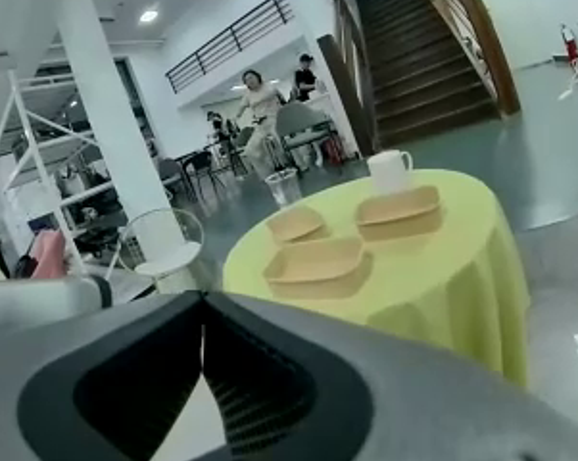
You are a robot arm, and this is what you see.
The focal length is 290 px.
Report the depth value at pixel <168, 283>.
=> Roughly 1.97 m.
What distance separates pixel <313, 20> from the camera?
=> Roughly 2.59 m.
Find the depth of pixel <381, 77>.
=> Roughly 3.35 m.
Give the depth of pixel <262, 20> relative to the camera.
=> Roughly 5.87 m.
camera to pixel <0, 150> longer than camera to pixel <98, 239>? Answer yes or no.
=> Yes.
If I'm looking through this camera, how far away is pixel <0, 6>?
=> Roughly 1.13 m.
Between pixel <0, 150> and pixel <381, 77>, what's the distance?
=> Roughly 4.61 m.
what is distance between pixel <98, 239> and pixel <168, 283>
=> Roughly 0.58 m.
